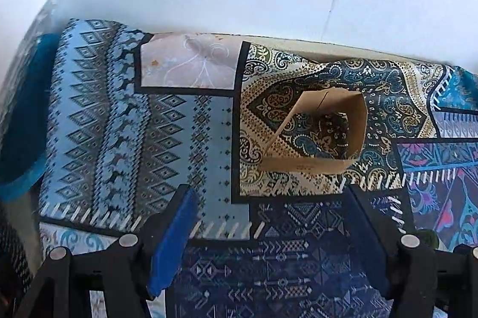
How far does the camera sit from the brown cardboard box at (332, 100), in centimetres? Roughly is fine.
Close to 23 cm.
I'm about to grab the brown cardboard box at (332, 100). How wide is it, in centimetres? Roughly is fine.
roughly 8 cm
